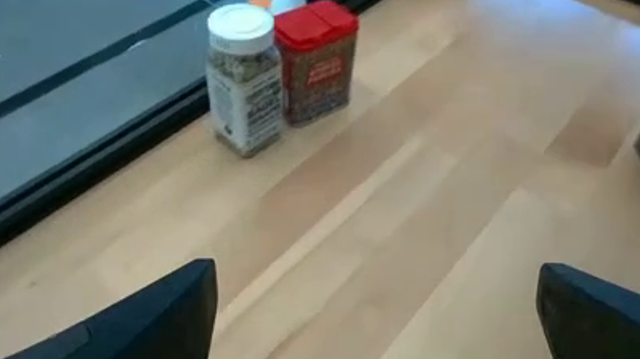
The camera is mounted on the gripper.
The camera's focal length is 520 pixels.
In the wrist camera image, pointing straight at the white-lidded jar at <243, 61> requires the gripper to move up.
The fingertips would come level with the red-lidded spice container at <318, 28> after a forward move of 31.9 cm.
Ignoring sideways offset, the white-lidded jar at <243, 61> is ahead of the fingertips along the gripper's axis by 26.5 cm.
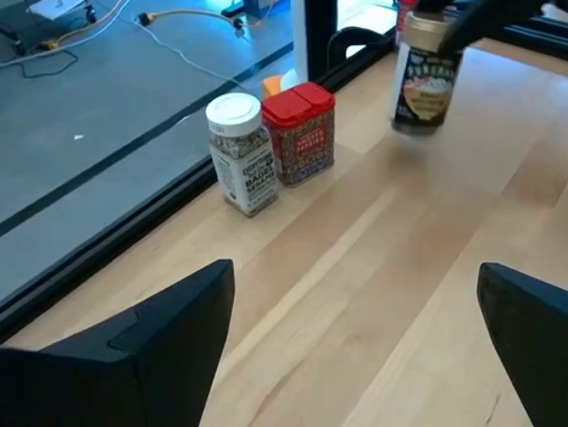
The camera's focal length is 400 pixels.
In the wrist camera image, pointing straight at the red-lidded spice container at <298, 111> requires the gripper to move up.
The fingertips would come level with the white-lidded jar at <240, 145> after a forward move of 22.6 cm.
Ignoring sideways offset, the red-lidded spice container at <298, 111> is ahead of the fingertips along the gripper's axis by 27.1 cm.
